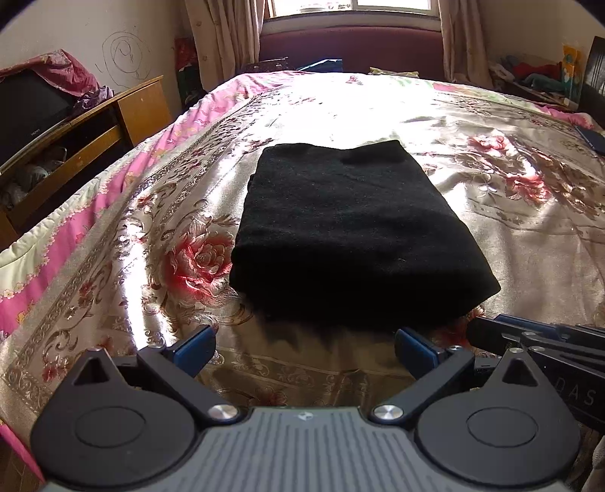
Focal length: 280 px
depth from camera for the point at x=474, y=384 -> 7.7 cm
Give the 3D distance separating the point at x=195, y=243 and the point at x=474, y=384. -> 28.5 cm
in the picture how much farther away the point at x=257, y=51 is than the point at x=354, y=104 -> 103.8 cm
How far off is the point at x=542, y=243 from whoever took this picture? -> 24.5 cm
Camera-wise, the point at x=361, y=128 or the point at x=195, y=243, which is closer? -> the point at x=195, y=243
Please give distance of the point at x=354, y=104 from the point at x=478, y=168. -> 37.4 cm
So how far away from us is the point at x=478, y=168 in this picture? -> 36.5 cm
